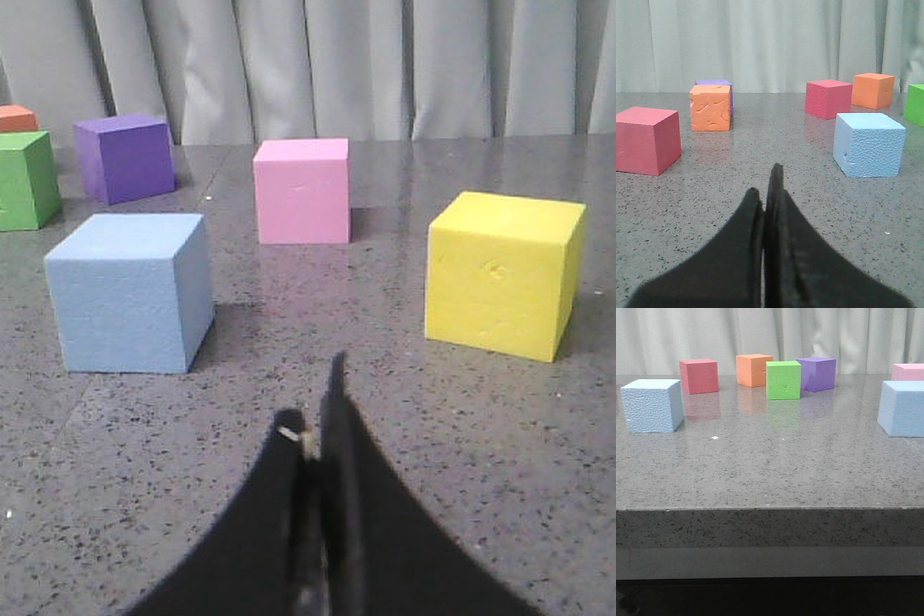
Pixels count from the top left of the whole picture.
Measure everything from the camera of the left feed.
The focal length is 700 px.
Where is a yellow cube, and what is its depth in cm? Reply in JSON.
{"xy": [506, 274], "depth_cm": 31.9}
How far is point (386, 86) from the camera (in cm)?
74.6
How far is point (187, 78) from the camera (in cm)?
76.0
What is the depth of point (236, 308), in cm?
39.3
